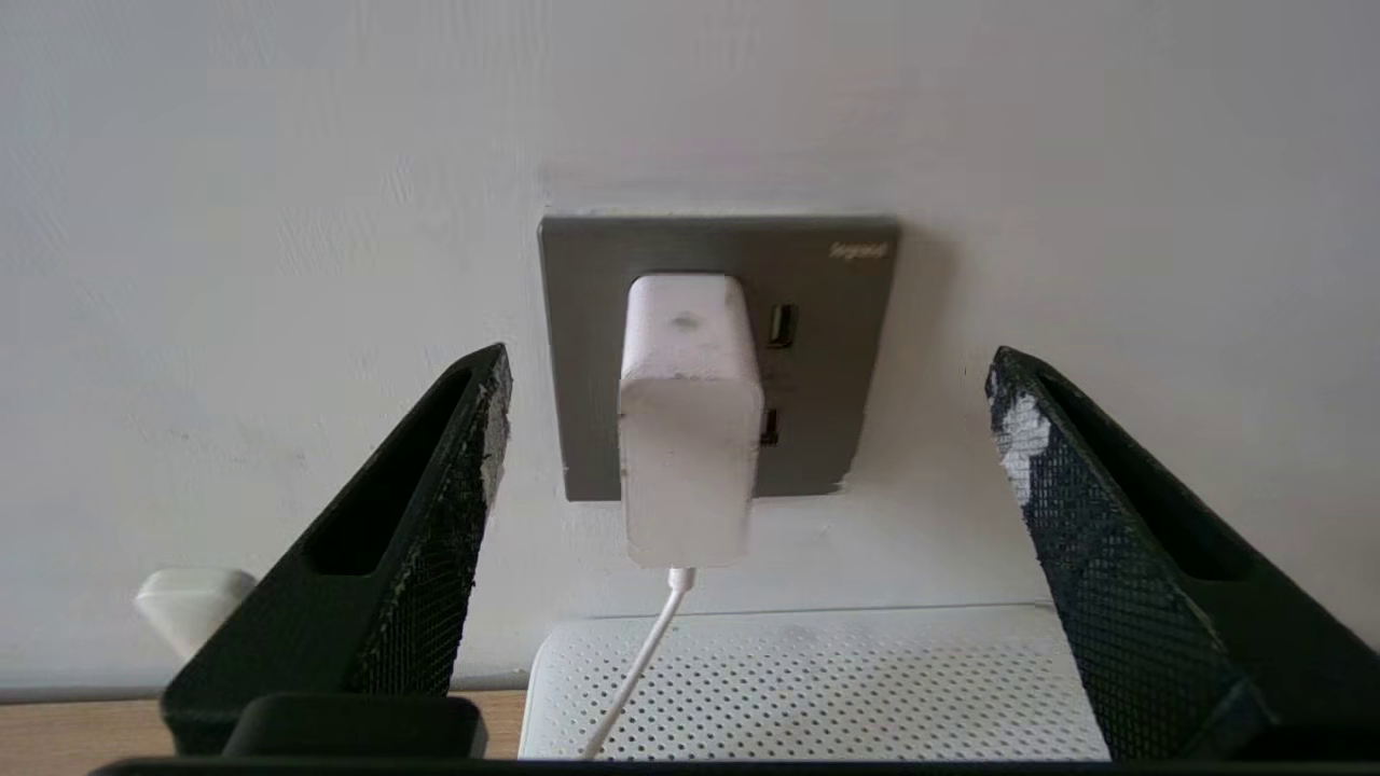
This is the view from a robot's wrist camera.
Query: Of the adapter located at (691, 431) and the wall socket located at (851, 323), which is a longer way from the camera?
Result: wall socket
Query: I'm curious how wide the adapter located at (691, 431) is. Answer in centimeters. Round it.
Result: 3
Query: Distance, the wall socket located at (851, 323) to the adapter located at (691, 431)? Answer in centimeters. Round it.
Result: 6
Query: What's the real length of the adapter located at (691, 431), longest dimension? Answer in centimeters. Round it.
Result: 7
